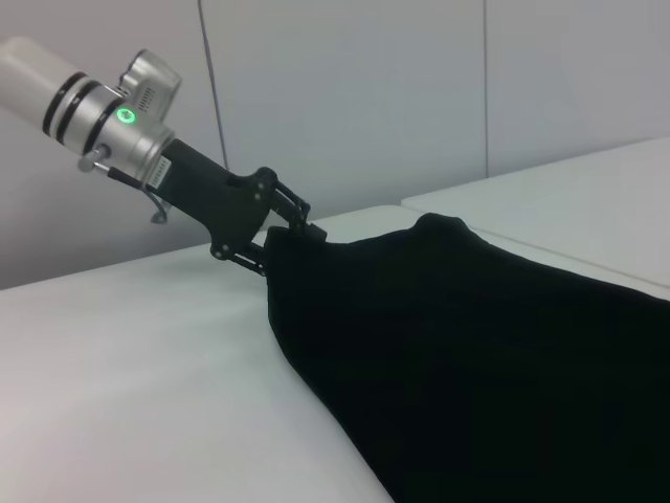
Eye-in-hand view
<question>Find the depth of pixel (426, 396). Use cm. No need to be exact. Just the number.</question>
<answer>39</answer>
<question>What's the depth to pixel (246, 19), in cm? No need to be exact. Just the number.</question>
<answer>78</answer>
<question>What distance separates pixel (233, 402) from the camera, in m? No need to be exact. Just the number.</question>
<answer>0.41</answer>
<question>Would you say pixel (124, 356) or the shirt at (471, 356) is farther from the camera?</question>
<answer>pixel (124, 356)</answer>
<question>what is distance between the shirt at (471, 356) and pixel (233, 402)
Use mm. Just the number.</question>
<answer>161</answer>
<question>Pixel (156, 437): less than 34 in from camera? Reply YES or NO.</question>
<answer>YES</answer>
